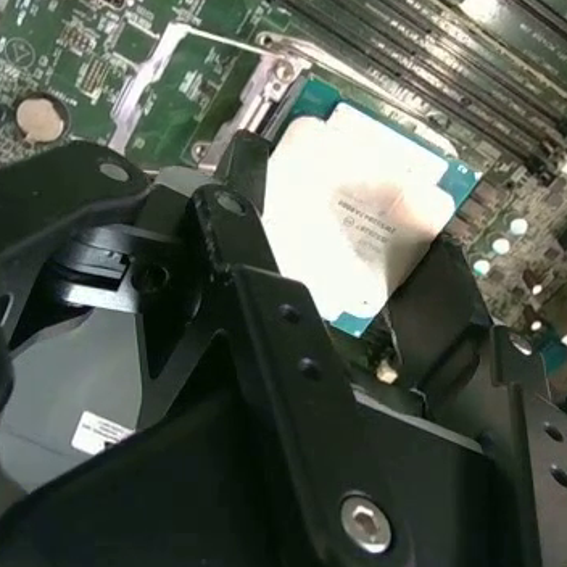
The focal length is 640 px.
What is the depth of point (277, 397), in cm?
7.2
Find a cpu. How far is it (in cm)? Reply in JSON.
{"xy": [350, 210], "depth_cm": 14.3}
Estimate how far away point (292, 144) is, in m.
0.136
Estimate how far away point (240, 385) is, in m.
0.080
